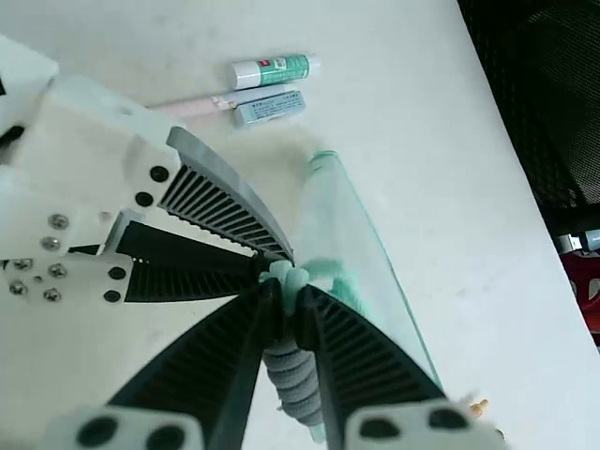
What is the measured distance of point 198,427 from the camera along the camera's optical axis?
0.075 metres

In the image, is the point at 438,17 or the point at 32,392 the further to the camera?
the point at 438,17

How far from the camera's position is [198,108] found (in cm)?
33.0

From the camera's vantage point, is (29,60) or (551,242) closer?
(29,60)

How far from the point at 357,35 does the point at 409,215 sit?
0.603 feet

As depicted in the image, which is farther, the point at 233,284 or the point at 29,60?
the point at 233,284

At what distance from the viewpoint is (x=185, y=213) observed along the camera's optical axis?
0.508 ft

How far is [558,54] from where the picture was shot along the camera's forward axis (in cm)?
57.4

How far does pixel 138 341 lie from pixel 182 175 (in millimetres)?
193

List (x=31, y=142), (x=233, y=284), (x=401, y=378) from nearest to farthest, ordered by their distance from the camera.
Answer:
(x=401, y=378) < (x=31, y=142) < (x=233, y=284)

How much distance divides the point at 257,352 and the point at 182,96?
27.2 centimetres

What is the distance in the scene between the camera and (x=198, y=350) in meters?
0.098

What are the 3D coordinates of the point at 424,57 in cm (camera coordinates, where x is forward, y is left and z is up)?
(45.1, -12.0, 17.8)

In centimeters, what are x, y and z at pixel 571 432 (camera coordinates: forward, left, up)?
(46.5, -28.8, -22.9)

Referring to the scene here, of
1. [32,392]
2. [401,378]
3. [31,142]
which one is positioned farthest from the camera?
[32,392]

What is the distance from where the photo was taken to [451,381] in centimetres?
40.6

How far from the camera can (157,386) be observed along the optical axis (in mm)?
85

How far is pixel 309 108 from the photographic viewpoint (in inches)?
14.96

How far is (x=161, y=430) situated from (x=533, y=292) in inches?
19.06

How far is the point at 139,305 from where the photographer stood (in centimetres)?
29.6

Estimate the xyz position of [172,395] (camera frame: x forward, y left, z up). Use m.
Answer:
(0.084, 0.027, -0.033)

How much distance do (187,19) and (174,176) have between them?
0.252 metres

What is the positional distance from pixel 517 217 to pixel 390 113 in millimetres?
192
